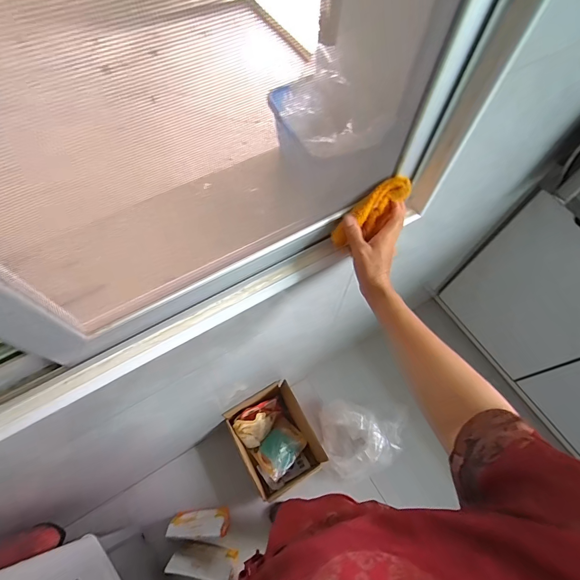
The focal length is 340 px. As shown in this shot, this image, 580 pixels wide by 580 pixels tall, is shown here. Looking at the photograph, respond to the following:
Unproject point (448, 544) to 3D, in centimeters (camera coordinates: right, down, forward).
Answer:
(10.9, 17.5, 23.5)

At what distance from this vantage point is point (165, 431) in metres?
1.202

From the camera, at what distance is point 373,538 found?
27.8 centimetres

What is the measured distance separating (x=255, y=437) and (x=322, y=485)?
31.5cm

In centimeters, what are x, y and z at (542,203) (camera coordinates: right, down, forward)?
(69.8, -23.9, 94.7)

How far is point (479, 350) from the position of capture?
152.4cm

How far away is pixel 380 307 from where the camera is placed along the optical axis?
0.494 meters

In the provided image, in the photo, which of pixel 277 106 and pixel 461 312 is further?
pixel 461 312

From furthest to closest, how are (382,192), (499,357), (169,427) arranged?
1. (499,357)
2. (169,427)
3. (382,192)

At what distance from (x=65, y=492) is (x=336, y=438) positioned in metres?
0.894

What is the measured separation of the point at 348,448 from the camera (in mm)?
1302

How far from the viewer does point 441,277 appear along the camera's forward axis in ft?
4.879

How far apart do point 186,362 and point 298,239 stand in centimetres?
84.7

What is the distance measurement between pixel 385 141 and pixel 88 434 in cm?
114.1

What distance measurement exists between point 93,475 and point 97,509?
0.113 m

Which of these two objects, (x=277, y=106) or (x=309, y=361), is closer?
(x=277, y=106)

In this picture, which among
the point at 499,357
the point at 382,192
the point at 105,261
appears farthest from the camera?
the point at 499,357

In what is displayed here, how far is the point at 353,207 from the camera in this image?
0.524m

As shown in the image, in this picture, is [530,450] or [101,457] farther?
[101,457]

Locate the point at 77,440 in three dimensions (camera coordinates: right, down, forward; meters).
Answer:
(-0.635, 0.448, 1.020)

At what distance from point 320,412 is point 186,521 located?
0.582 meters

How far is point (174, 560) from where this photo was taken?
3.237ft

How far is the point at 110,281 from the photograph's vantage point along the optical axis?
1.947 ft
